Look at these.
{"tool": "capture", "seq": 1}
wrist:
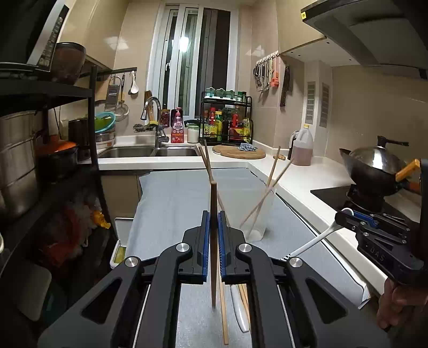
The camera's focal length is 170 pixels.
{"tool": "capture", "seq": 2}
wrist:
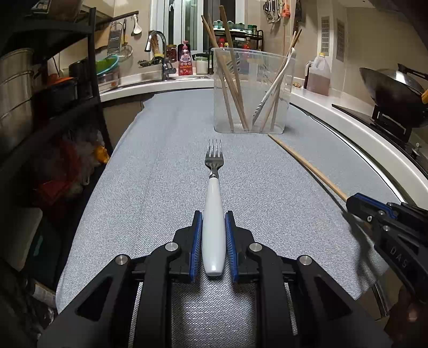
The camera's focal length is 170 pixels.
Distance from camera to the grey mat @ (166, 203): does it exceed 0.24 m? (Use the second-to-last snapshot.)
Yes.
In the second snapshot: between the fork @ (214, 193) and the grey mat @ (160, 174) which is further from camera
The grey mat.
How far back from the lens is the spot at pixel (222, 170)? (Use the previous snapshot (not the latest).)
0.841 m.
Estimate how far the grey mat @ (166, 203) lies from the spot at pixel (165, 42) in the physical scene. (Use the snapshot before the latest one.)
1.476 m.
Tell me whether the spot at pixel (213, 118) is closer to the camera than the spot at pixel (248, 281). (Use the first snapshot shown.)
No.
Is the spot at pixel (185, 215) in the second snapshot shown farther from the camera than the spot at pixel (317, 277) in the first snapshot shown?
Yes.
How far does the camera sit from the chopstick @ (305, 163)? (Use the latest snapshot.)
0.215 m.
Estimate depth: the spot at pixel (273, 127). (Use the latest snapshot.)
0.304 m.
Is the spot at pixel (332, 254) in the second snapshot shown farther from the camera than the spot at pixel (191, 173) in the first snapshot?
No.
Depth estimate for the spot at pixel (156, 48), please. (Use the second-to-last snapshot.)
1.104 m.
